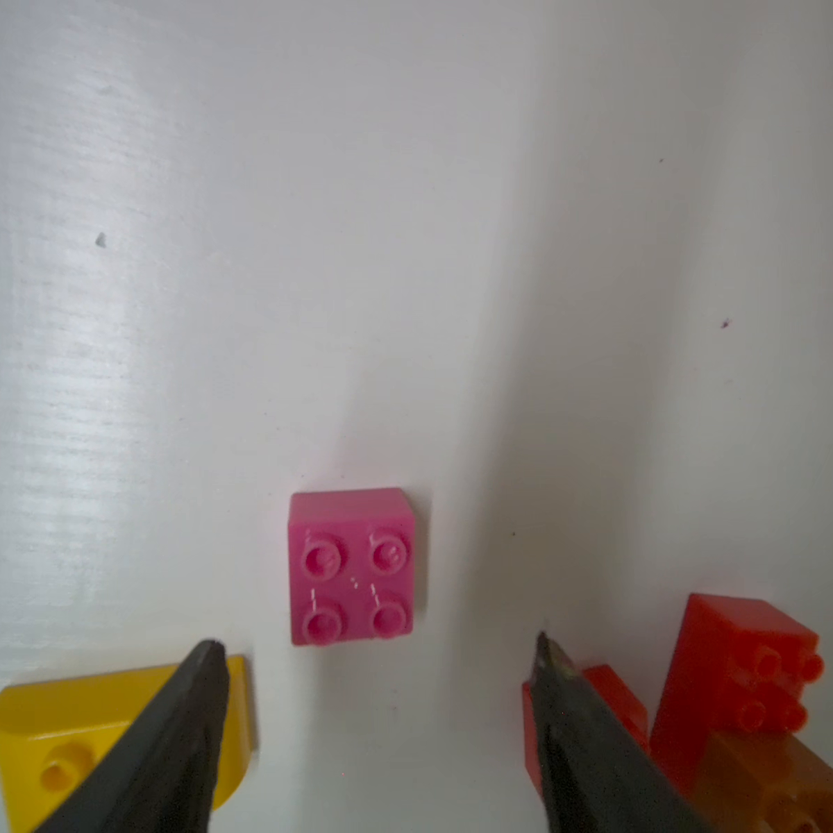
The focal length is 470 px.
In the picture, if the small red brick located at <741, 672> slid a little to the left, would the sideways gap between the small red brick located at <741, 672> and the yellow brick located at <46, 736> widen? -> no
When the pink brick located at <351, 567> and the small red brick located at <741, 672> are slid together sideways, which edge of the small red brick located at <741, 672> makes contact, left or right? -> left
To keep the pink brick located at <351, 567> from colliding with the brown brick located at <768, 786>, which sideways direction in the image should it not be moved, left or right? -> right
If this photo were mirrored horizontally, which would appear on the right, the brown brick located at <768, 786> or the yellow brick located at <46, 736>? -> the yellow brick
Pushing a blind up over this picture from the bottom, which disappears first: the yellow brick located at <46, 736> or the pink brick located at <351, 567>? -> the yellow brick
